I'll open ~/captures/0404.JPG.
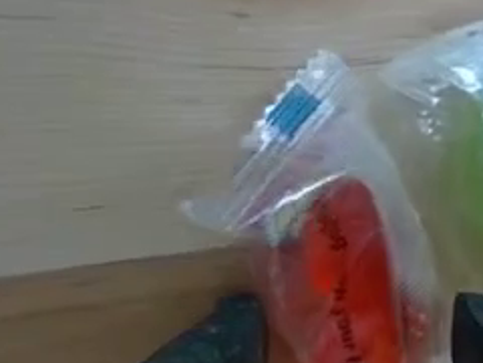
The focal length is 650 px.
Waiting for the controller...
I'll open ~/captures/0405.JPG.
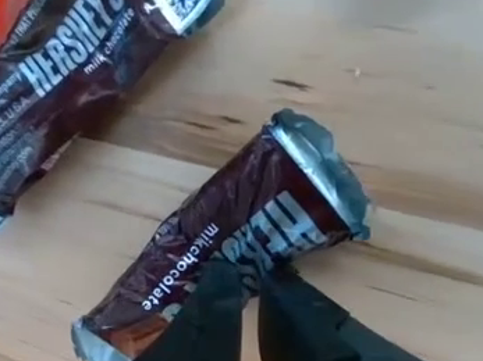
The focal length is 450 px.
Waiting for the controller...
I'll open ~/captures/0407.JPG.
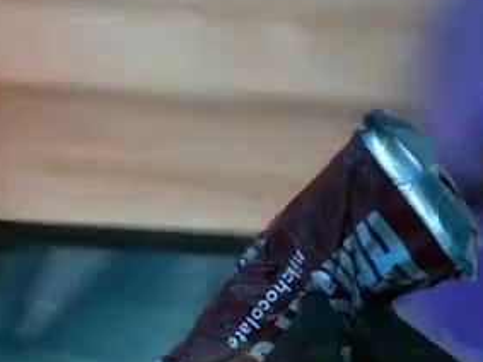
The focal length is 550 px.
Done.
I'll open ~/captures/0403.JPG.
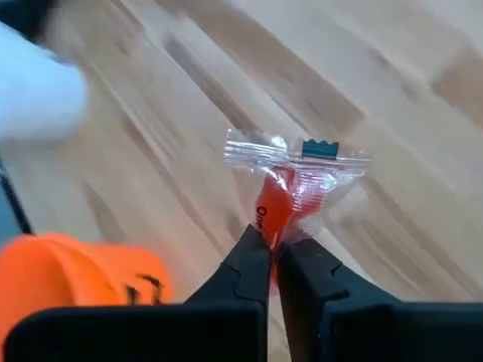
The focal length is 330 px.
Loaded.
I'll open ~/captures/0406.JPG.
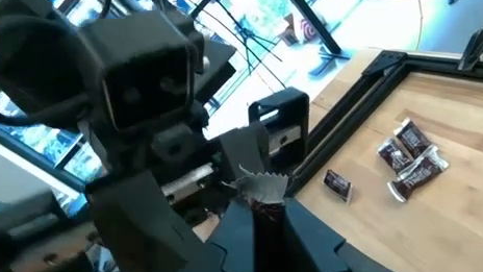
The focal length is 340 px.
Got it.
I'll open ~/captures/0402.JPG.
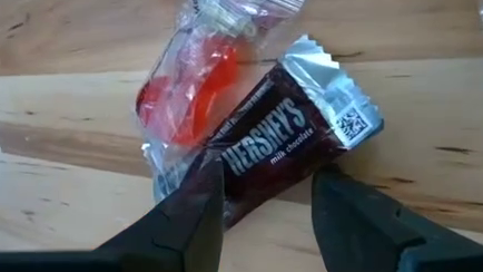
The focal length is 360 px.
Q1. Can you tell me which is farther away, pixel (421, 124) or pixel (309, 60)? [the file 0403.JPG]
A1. Pixel (309, 60)

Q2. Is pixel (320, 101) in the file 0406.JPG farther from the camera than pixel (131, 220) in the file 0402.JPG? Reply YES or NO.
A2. YES

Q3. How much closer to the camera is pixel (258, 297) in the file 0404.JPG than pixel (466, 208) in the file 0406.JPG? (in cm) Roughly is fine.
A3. 27 centimetres

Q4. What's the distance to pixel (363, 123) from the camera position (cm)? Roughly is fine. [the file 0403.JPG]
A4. 27 centimetres

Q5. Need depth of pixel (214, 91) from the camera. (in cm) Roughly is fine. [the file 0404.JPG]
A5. 9 centimetres

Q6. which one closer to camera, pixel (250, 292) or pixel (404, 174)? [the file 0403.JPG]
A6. Pixel (250, 292)

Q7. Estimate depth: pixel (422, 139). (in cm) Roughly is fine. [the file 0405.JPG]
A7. 7 centimetres

